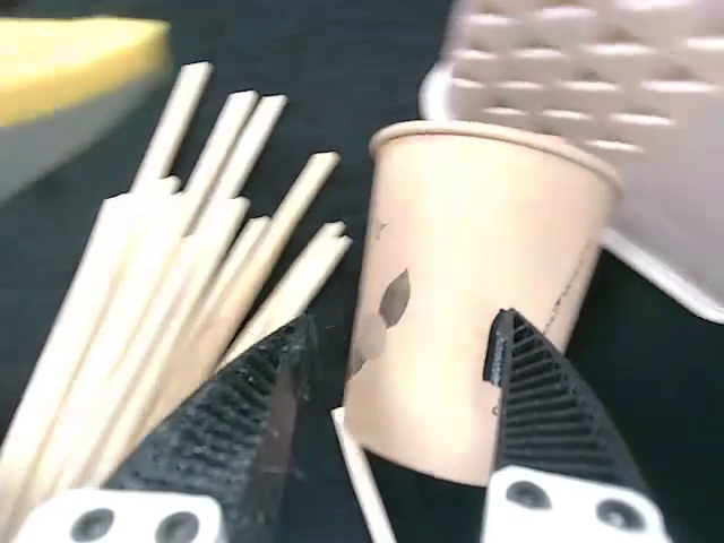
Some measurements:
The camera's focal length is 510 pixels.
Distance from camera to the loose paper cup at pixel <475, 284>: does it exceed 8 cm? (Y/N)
Y
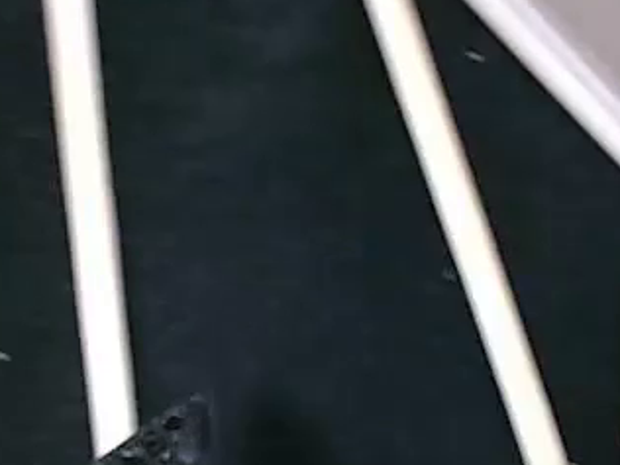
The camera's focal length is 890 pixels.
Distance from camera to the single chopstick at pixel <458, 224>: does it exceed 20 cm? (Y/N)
N
